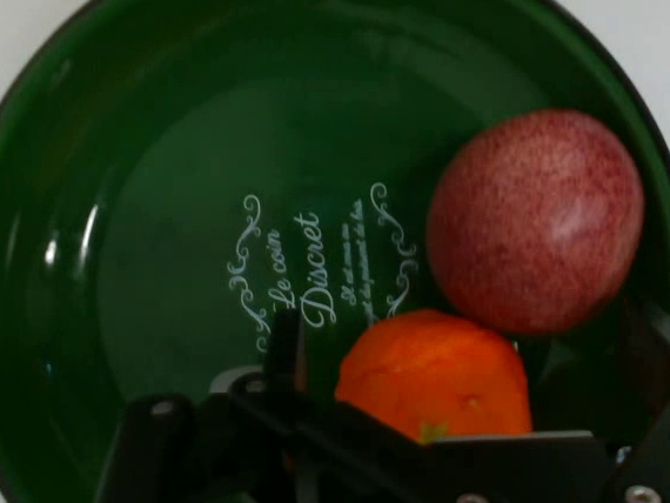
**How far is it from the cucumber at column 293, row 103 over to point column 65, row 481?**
I don't see a cucumber.

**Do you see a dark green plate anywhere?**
Yep

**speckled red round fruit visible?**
Yep

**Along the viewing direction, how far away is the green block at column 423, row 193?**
This image doesn't seem to have a green block in it.

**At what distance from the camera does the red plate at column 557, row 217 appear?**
There isn't a red plate in this view.

